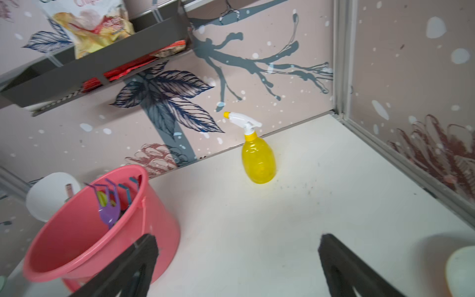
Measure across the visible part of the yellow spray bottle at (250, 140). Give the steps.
Actual size ~ 18.6 cm
Edges: (240, 113), (267, 182)
Apparent size = sqrt((267 - 240)**2 + (182 - 113)**2) = 74 px
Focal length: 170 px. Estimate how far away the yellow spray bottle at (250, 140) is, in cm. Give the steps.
Distance from the camera = focal length * actual size / apparent size = 170 * 18.6 / 74 = 42.7 cm
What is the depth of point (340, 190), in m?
0.38
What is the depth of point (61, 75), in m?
0.33
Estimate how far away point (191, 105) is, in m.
0.58
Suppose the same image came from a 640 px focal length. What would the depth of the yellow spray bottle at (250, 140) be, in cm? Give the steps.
Distance from the camera = focal length * actual size / apparent size = 640 * 18.6 / 74 = 160.9 cm
